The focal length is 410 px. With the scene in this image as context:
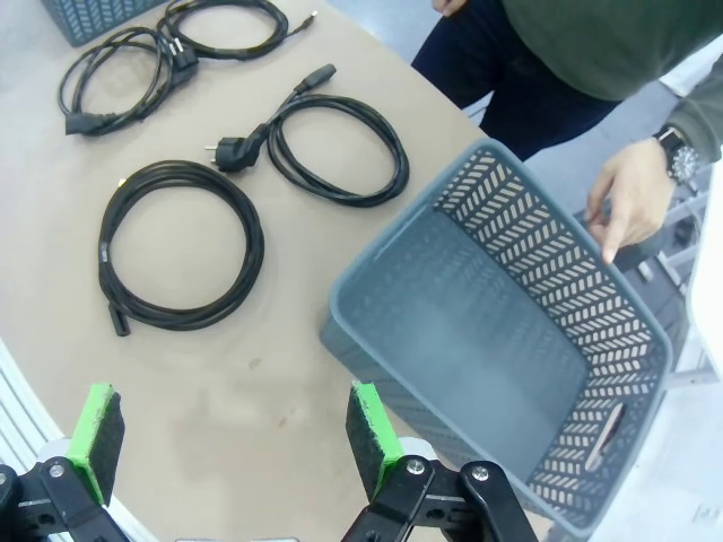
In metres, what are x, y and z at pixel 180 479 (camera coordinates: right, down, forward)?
(-0.165, 0.182, 0.315)

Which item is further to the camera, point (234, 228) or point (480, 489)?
point (234, 228)

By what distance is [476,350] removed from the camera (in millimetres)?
421

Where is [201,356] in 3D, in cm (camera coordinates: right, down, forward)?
(-14.7, 7.1, 35.3)

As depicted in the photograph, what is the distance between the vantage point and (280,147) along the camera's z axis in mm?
420

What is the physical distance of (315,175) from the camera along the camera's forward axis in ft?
1.378

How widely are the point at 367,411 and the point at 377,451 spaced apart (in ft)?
0.044

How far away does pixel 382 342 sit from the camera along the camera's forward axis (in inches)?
15.68

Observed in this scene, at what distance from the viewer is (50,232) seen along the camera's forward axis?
1.128ft

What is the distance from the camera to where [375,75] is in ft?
1.633

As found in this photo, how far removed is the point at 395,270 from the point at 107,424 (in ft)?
1.148

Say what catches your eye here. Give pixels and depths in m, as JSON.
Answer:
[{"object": "dark wristwatch", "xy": [680, 160], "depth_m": 0.319}]

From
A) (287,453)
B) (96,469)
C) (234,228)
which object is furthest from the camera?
(234,228)

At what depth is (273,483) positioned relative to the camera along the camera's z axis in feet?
1.098

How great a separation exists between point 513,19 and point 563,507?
0.673 metres

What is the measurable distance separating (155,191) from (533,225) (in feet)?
1.278

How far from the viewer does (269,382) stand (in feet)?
1.186

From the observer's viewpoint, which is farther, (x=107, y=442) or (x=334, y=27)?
(x=334, y=27)
